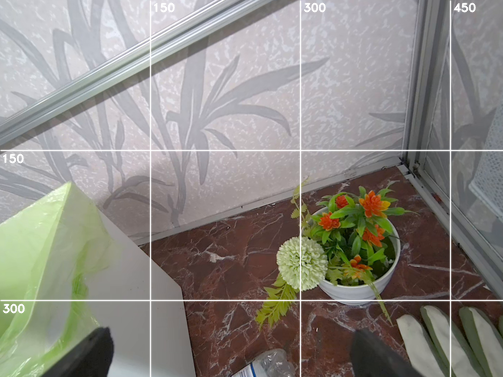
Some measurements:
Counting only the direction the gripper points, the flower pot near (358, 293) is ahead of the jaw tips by seven inches.
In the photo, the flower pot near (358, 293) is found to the right of the gripper.
